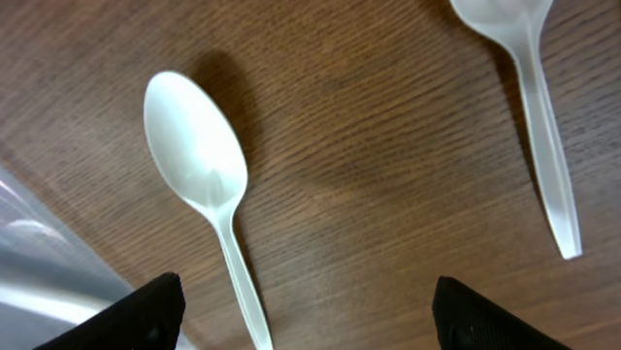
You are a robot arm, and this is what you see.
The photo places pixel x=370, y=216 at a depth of 144 mm.
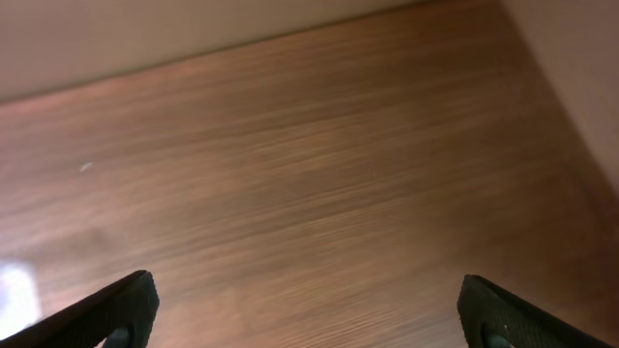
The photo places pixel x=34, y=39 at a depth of 313 mm.
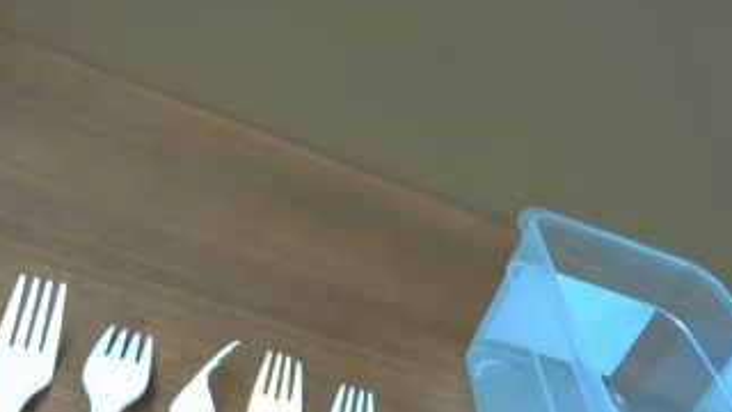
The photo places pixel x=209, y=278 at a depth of 422 mm.
